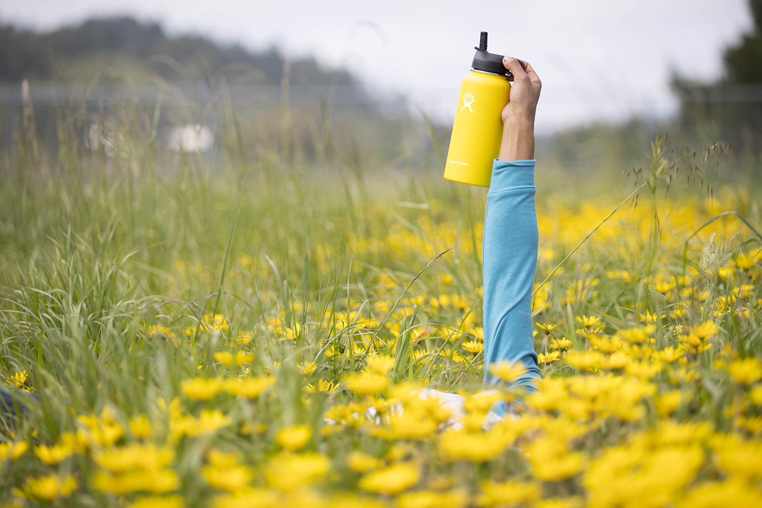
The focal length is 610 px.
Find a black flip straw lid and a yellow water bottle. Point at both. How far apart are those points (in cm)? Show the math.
Black flip straw lid: pixel (490, 59), depth ~ 102.8 cm
Yellow water bottle: pixel (479, 119), depth ~ 104.5 cm
Gap in the image plane ~ 9.7 cm
Depth gap = 104.5 - 102.8 = 1.7 cm
Straight-line distance = sqrt(gap in the image plane**2 + depth gap**2) = sqrt(9.7**2 + 1.7**2) = 9.8 cm
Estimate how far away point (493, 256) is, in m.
0.997
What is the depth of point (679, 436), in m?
0.651
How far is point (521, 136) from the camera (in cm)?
99.2
